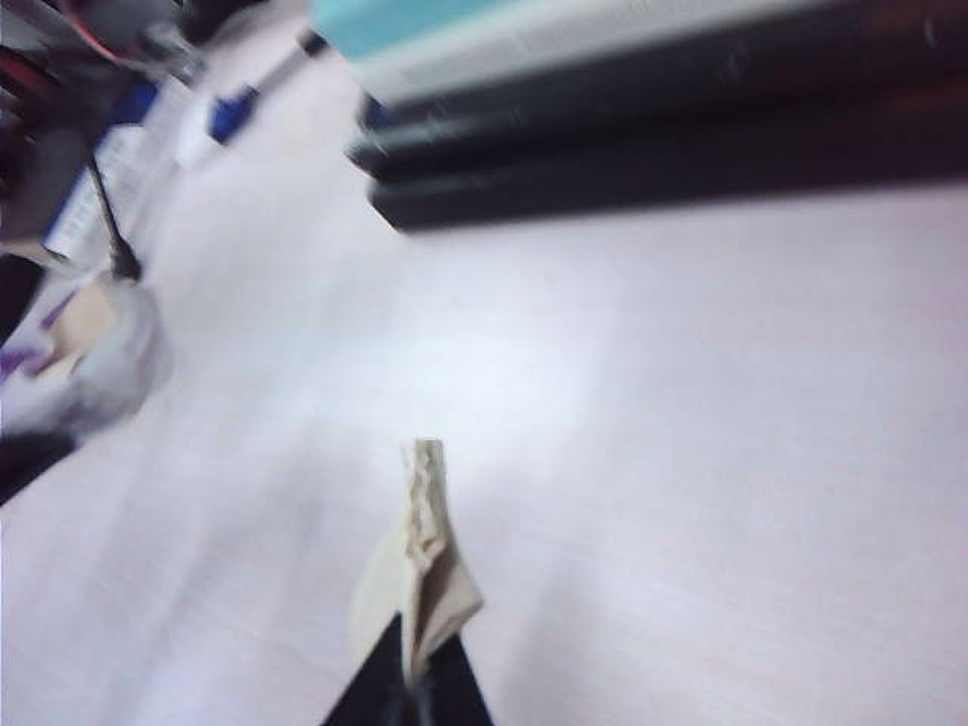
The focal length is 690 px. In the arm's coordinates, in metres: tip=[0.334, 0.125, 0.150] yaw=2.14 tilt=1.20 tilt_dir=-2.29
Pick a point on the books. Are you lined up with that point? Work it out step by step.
Books: pixel (666, 135)
Where the gripper would land if it went straight down: (734, 712)
Offset right in the picture ≈ 0.018 m, after correcting for the viewing angle (in raw pixels, the point is left of the landing spot)
Offset up in the picture ≈ 0.170 m
Picture right, in the arm's axes = (cos(yaw), sin(yaw)) = (cos(2.14), sin(2.14)) = (-0.539, 0.842)
Picture up, in the arm's axes = (-sin(yaw), cos(yaw)) = (-0.842, -0.539)
Move = offset right · picture right + offset up · picture up = 0.018 · (-0.539, 0.842) + 0.170 · (-0.842, -0.539) = (-0.153, -0.076) m
Target = tip + move = (0.334, 0.125) + (-0.153, -0.076) = (0.181, 0.049) m
Distance to move = √((-0.153)² + (-0.076)²) = 0.171 m
Lined up (within 0.02 m)? 0.171 ≥ 0.02, so no
